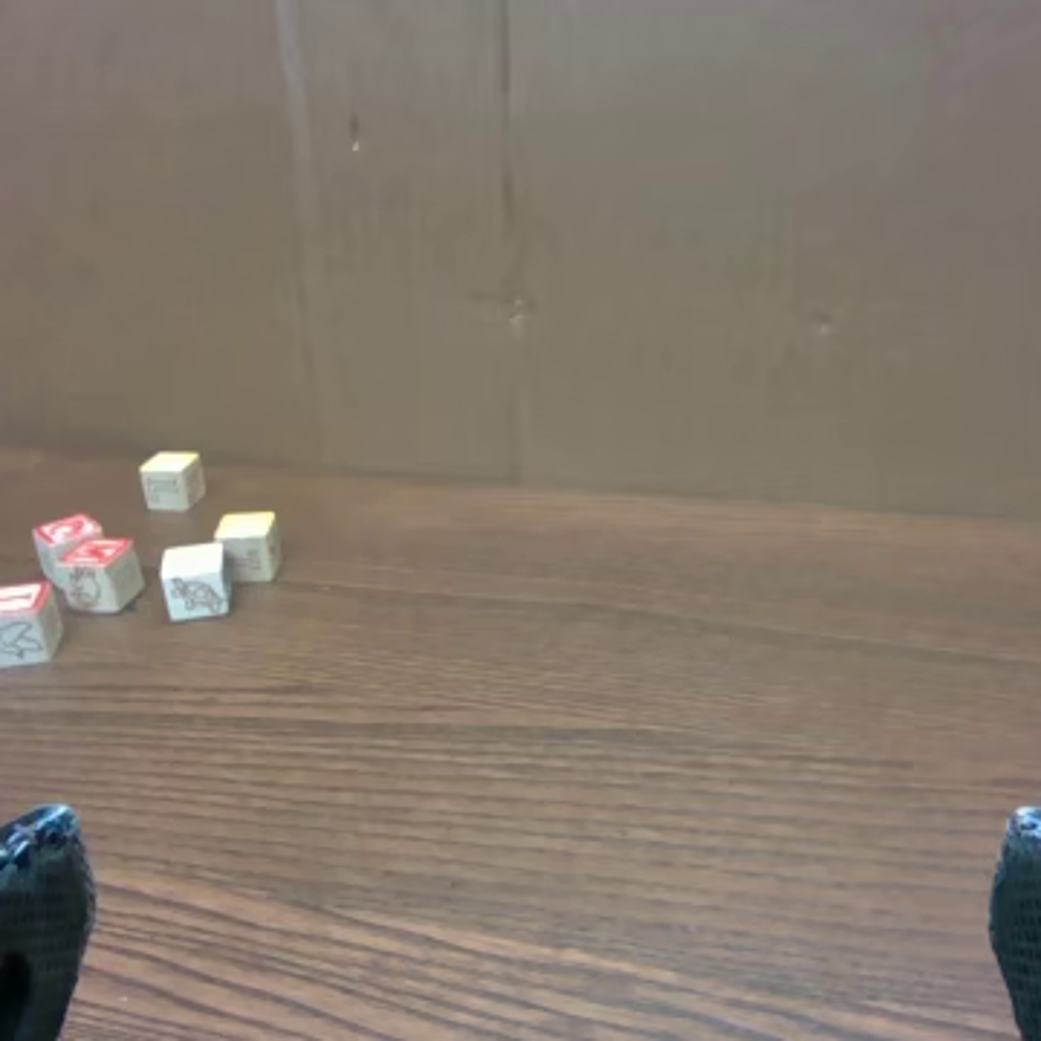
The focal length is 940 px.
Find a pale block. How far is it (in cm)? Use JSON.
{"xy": [18, 617], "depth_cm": 45.4}
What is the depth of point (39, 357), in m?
0.726
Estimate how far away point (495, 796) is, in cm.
37.1
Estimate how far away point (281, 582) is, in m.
0.535
